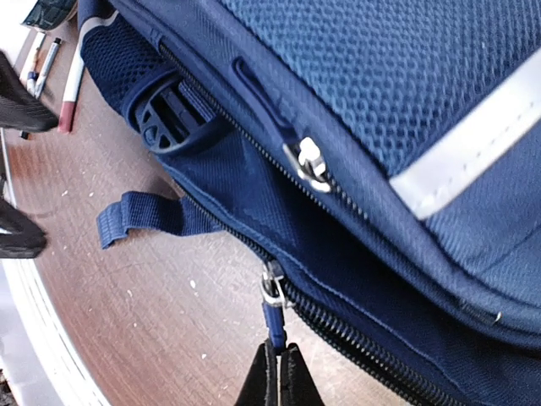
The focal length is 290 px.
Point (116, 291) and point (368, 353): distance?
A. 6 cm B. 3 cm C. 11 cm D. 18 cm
D
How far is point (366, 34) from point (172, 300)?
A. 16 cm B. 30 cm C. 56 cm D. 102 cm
A
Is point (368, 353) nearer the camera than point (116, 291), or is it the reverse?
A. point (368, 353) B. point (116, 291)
A
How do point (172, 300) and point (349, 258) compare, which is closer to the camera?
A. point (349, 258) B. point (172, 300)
A
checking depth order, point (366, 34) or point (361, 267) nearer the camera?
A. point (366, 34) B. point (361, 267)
A
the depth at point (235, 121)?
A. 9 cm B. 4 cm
A
